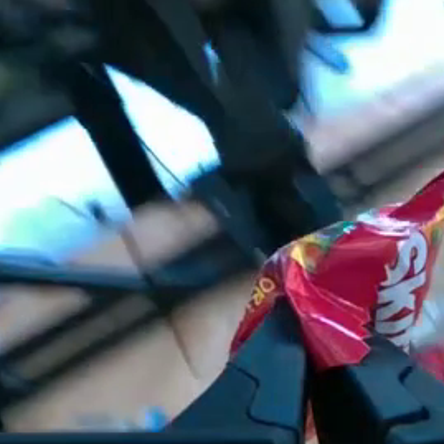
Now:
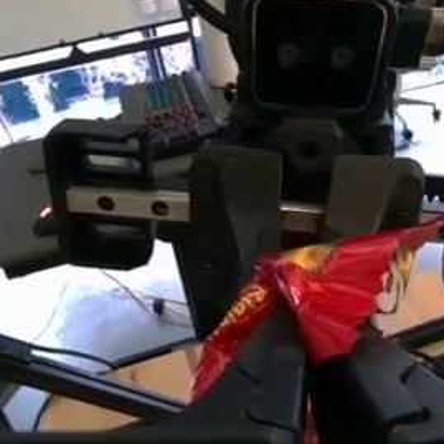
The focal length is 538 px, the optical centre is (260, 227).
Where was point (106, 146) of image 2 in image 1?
moved
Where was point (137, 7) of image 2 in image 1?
out of view
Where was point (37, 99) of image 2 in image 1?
out of view
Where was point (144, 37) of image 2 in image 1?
out of view
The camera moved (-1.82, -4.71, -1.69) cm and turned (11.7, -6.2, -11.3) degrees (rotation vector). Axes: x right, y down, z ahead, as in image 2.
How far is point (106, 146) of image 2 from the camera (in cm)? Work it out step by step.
Match in image 1: it moved, so can't triangulate
Estimated depth ≈ 19.7 cm
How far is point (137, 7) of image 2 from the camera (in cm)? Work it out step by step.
Match in image 1: out of view, so can't triangulate
Estimated depth ≈ 274.6 cm
